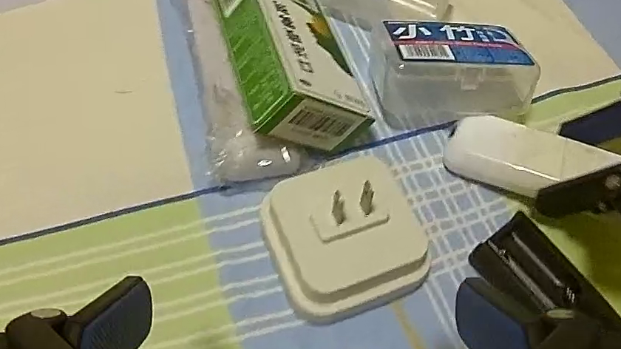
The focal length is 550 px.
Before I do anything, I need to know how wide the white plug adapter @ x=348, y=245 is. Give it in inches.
2.4
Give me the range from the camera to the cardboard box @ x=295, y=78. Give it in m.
0.234
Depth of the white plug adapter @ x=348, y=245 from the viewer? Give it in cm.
21.9
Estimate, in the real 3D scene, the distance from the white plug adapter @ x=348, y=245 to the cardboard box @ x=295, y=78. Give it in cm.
7.4
